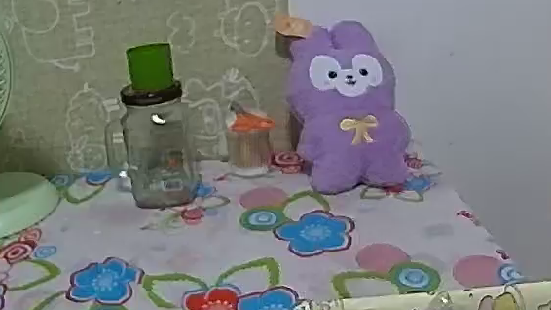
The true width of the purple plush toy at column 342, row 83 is 11.9 cm.
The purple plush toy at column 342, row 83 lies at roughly 68.8 cm from the camera.
